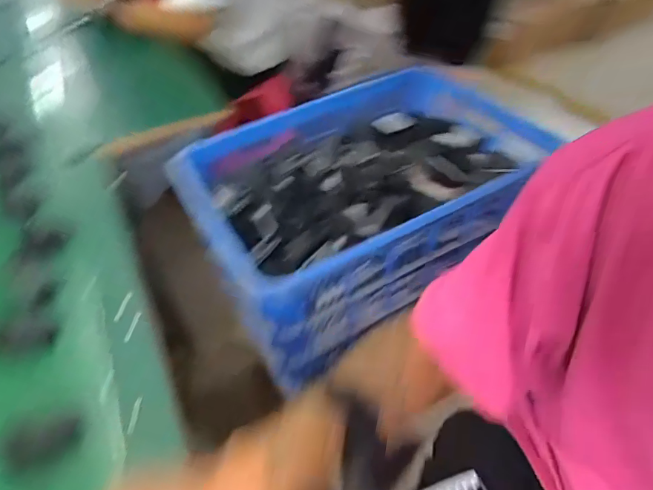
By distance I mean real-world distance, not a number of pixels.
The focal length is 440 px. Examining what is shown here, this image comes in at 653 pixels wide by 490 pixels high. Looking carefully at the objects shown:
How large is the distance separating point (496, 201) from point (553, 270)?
447 millimetres

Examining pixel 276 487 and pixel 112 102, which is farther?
pixel 112 102

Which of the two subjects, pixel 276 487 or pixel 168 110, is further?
pixel 168 110

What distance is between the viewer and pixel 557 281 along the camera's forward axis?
287 millimetres

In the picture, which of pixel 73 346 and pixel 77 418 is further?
pixel 73 346

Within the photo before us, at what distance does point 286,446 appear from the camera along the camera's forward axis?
1.024 feet

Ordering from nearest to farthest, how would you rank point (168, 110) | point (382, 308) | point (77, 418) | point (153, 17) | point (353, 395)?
1. point (353, 395)
2. point (77, 418)
3. point (382, 308)
4. point (153, 17)
5. point (168, 110)

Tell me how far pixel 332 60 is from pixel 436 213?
1.07 m

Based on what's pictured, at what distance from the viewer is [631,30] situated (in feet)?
7.42

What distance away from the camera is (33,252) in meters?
0.63

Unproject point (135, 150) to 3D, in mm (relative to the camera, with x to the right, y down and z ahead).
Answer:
(-343, -170, 799)

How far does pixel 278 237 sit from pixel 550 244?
0.48 meters

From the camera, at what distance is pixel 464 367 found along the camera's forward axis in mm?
361

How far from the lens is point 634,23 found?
2.27 meters

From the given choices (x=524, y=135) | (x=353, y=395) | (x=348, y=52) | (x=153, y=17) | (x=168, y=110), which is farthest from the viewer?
(x=348, y=52)

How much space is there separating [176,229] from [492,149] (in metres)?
0.67

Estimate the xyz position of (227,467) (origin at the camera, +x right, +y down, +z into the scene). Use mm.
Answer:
(-67, 150, 300)

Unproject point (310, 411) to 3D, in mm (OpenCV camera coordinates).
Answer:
(-12, 121, 324)

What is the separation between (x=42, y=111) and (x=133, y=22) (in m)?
0.41

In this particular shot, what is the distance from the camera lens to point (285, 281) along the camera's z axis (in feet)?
2.06

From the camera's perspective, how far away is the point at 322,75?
155.5 centimetres

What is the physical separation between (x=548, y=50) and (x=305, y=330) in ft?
7.10

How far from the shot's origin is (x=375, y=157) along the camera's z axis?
82.6 centimetres
